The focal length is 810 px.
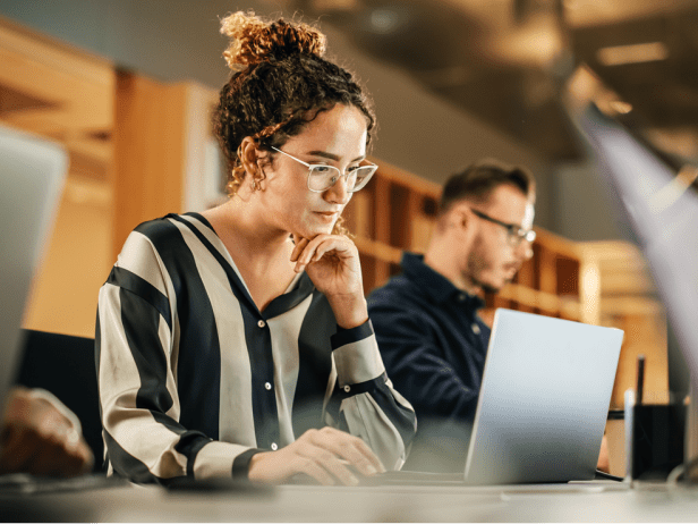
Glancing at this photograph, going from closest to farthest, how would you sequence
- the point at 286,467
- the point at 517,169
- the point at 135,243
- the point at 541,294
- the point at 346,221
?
the point at 286,467 < the point at 135,243 < the point at 346,221 < the point at 517,169 < the point at 541,294

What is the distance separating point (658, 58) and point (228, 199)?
4.49m

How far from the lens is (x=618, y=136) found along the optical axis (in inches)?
38.0

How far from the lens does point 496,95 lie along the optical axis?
18.2 ft

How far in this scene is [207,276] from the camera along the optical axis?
115cm

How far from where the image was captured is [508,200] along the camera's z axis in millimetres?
2170

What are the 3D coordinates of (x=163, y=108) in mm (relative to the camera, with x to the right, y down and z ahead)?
(-580, -481, 2529)

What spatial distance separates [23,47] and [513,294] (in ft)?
9.77

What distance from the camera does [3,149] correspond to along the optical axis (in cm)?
59

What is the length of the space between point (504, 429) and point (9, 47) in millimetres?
2175

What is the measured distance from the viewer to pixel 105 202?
2.26 metres

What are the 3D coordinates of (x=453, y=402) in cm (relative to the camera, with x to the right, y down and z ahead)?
(21, 28, 166)

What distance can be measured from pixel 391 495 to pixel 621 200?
16.2 inches

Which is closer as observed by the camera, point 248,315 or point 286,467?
point 286,467

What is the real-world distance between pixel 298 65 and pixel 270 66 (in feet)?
0.14

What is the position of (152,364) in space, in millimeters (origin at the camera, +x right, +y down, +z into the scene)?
(-254, 132, 1042)

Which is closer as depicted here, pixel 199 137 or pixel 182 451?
pixel 182 451

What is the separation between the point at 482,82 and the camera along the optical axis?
5.33 metres

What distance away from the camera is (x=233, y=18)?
4.25ft

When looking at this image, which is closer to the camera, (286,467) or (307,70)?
(286,467)

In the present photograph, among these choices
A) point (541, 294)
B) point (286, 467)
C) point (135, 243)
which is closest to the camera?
point (286, 467)

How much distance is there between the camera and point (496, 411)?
1.01 meters

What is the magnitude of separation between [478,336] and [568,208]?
16.4 ft
